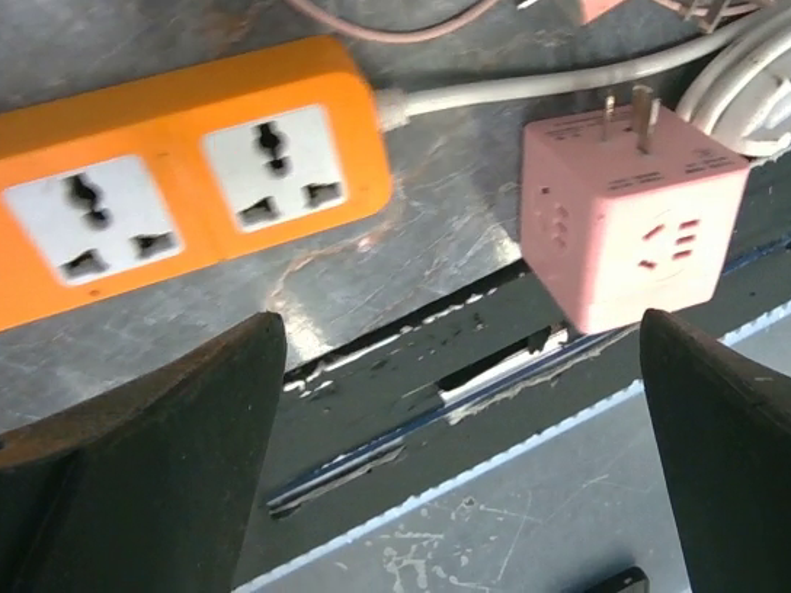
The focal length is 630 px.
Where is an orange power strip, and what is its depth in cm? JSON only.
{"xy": [28, 211], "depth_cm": 16.0}
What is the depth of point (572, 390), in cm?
33.9
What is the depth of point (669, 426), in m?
0.13
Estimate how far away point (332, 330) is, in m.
0.26
